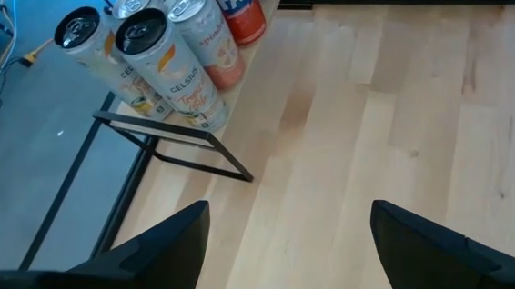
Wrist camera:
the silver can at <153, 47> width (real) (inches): 2.0
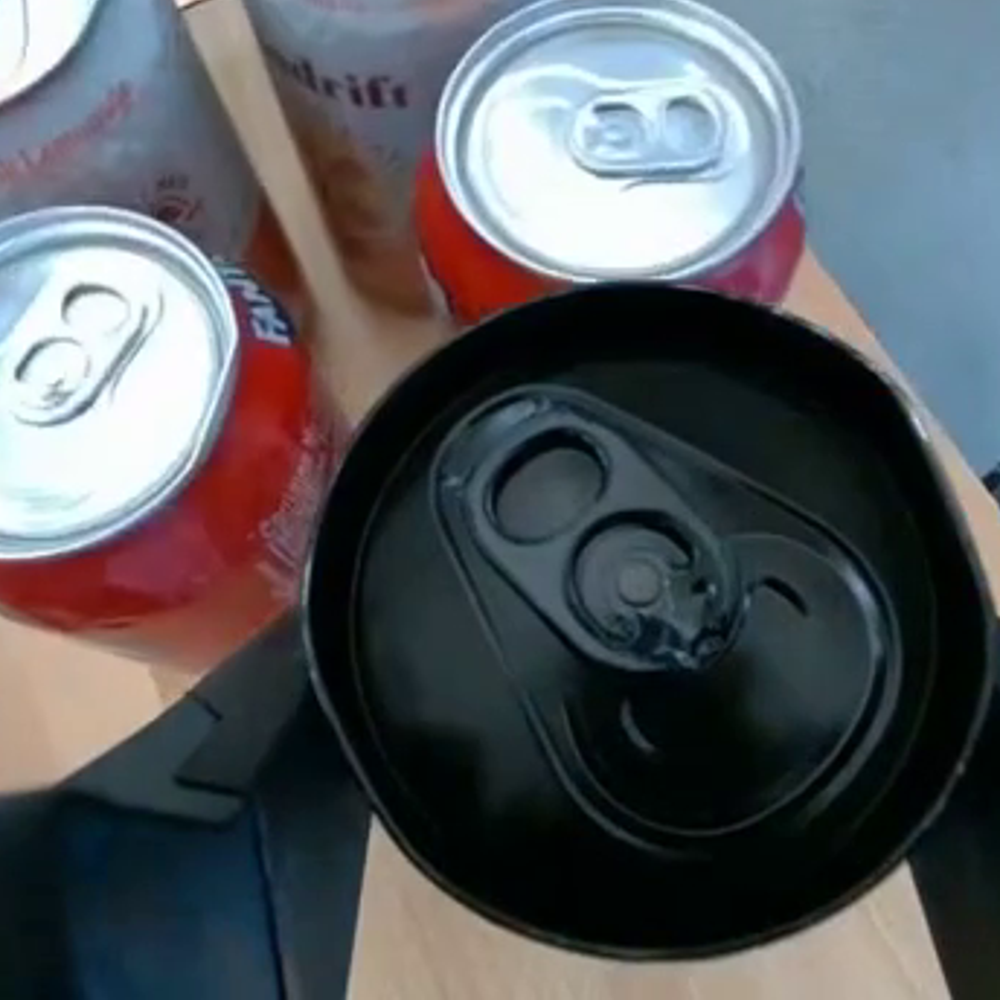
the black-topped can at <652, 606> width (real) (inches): 2.1
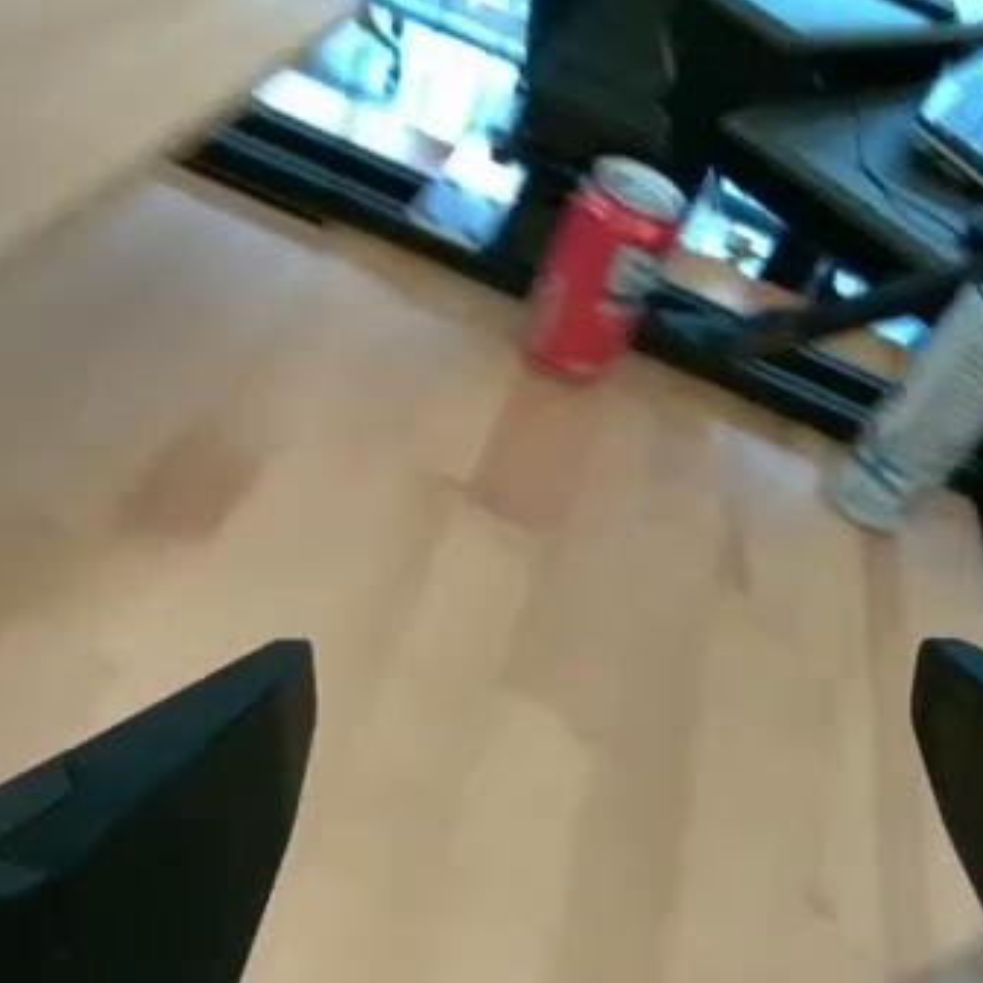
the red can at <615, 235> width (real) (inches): 2.4
